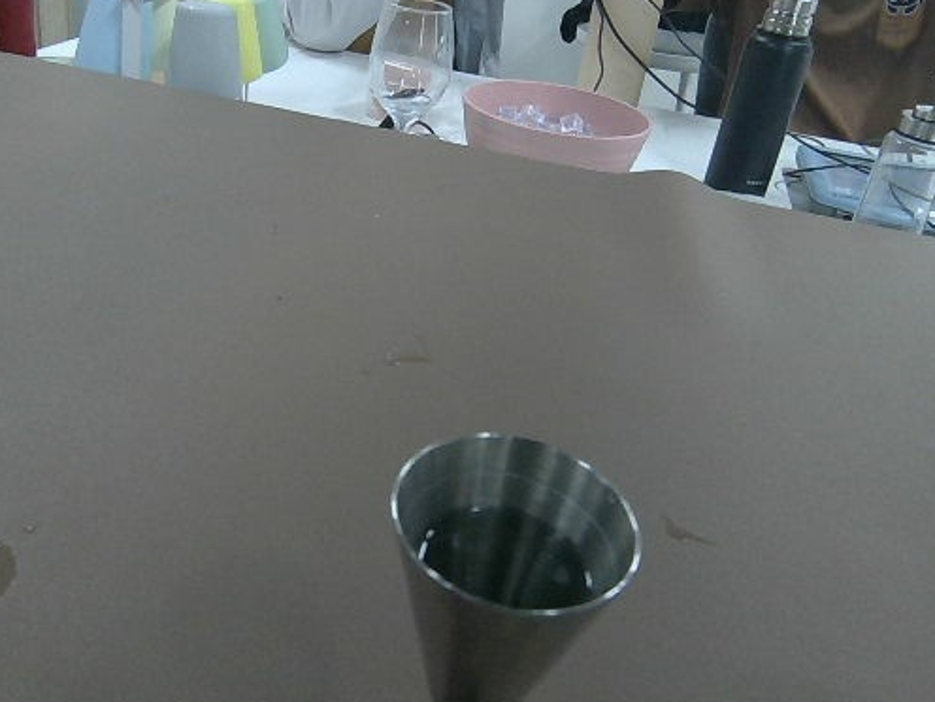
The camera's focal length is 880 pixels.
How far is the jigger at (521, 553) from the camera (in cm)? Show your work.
Physical size ≈ 4.6 cm
Opposite edges: (497, 434), (545, 671)
Size in pixels = sqrt((545 - 497)^2 + (671 - 434)^2) = 242 px
Depth = focal length * physical size / size in pixels = 880 * 4.6 / 242 = 16.7 cm
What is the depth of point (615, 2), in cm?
120.7
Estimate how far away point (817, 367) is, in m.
0.470
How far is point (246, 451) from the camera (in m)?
0.350
